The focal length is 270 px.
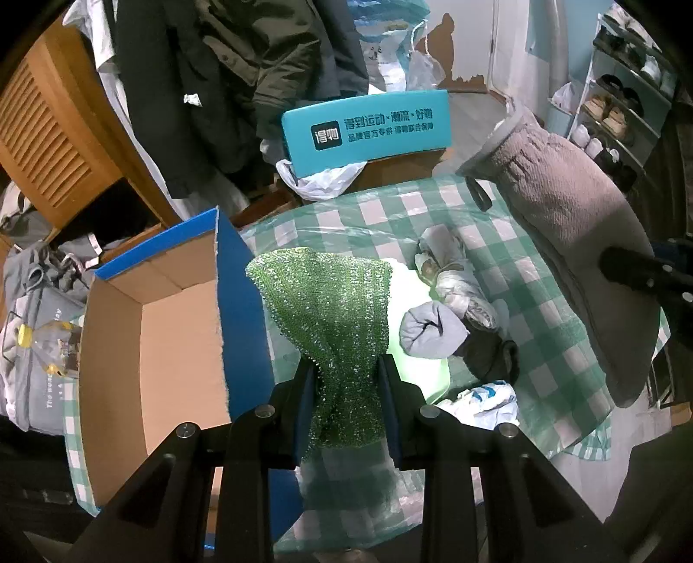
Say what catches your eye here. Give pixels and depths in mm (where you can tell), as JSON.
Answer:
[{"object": "green sparkly mesh scrubbing cloth", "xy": [325, 312]}, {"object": "pale green flat sheet", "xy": [416, 371], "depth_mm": 246}, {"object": "rolled light grey sock", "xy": [431, 329], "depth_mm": 233}]

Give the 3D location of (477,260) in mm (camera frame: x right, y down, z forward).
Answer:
(169, -41, 309)

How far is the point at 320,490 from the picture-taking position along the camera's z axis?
20.3 centimetres

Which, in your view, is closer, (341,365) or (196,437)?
(196,437)

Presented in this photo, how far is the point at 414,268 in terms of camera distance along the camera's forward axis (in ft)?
1.016

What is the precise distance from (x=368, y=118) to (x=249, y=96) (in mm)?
273

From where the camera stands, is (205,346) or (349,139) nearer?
(205,346)

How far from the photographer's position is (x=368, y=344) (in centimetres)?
12.4

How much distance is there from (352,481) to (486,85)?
2.092 meters

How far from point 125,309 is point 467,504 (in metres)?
0.431

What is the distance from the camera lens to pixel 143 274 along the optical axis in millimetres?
275

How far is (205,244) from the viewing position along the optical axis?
0.269m

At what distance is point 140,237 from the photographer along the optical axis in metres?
0.646

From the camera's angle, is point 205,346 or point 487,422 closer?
point 487,422

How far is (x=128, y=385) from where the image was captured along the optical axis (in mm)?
253

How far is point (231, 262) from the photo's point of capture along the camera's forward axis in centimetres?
23.4

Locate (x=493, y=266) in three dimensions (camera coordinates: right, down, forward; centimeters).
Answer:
(19.2, -3.3, 30.4)

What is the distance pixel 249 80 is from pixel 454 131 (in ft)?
3.353
